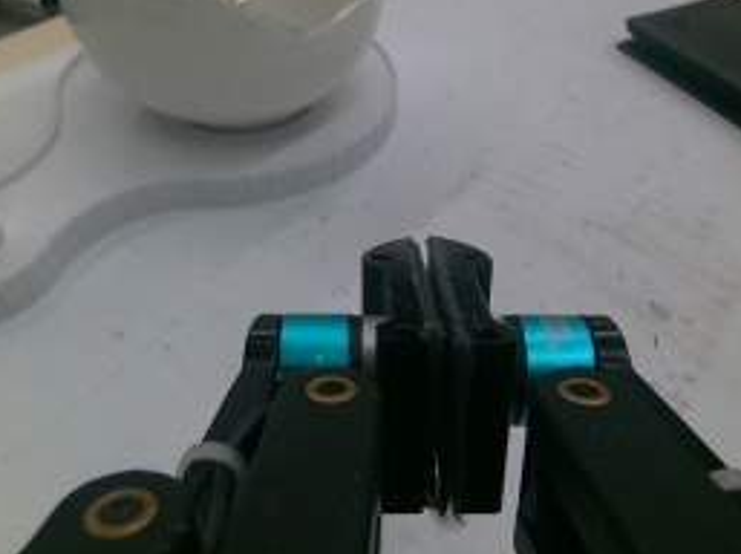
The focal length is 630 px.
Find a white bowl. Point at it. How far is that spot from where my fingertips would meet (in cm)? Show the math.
Where the fingertips would meet: pixel (419, 327), depth ≈ 11.4 cm
White bowl: pixel (223, 24), depth ≈ 21.9 cm
Ahead = object depth − fingertip depth = 21.9 − 11.4 = 10.5 cm
Right of the fingertips ≈ -6.0 cm
Down from the fingertips ≈ -9.9 cm
Straight-line distance = √(ahead² + right² + down²) = √(10.5² + (-6.0)² + (-9.9)²) = 15.6 cm
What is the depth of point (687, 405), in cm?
21.1
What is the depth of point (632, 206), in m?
0.28
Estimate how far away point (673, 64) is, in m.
0.36
